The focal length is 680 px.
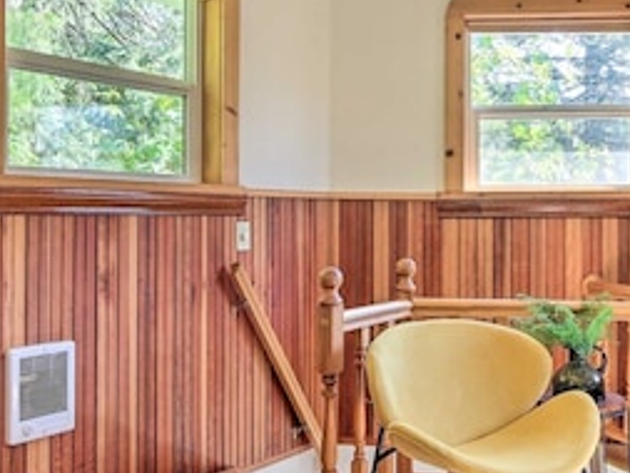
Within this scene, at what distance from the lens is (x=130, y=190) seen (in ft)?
8.78

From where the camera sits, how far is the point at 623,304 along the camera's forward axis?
238cm

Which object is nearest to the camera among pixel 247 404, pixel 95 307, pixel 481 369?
pixel 481 369

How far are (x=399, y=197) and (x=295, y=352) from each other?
91 cm

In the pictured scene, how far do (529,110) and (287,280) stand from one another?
1447 millimetres

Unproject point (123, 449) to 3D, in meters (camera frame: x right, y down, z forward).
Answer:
(-0.68, 0.78, 2.69)

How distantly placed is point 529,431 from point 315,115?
6.40 feet

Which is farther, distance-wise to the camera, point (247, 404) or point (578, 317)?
point (247, 404)

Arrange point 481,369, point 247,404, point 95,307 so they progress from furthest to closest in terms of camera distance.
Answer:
point 247,404
point 95,307
point 481,369

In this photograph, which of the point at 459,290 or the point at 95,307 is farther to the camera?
the point at 459,290

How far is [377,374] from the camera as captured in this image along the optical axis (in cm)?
207

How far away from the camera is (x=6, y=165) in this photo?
2470mm

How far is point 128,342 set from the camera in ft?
8.91

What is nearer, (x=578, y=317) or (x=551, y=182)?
(x=578, y=317)

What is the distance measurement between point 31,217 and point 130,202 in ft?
1.14

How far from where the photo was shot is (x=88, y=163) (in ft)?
8.98

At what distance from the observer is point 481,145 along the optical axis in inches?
132

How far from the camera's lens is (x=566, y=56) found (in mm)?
3234

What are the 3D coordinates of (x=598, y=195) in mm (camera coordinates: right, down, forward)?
(1375, -198, 3128)

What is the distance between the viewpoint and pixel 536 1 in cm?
317

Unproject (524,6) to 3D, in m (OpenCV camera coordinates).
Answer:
(1.03, -1.12, 3.19)

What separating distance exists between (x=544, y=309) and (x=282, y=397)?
146 cm

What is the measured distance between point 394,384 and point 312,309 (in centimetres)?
136
